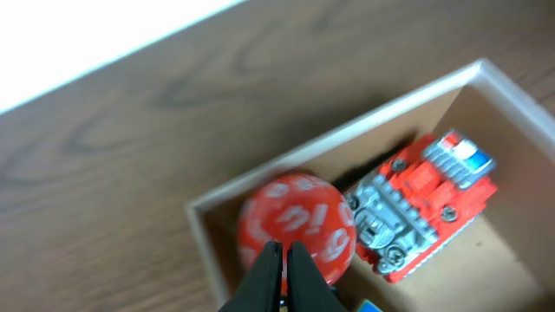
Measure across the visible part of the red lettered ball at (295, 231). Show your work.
Real size ≈ 5.9 cm
Opposite edges: (238, 241), (353, 222)
Size in the image = √((353 - 238)² + (241 - 222)²) = 117 px
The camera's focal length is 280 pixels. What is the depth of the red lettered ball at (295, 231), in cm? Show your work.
Distance = focal length · real size / size in the image = 280 · 5.9 / 117 = 14.1 cm
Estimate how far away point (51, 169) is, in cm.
29.6
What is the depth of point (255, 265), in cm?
7.6
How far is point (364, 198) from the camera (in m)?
0.18
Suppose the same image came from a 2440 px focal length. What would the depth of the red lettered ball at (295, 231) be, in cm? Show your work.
Distance = focal length · real size / size in the image = 2440 · 5.9 / 117 = 123.0 cm
